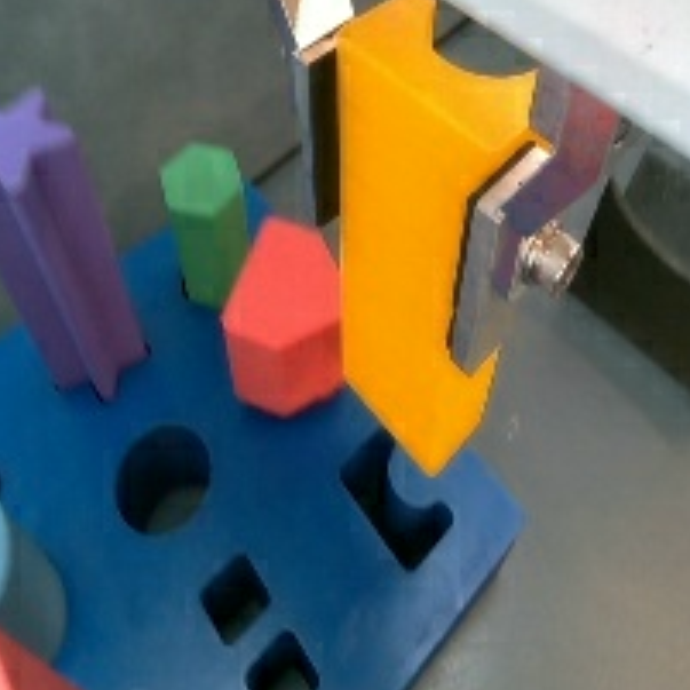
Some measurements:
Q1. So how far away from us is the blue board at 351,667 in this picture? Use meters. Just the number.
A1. 0.214

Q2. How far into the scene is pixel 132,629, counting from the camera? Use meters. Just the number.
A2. 0.219

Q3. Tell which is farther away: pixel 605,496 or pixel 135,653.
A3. pixel 605,496

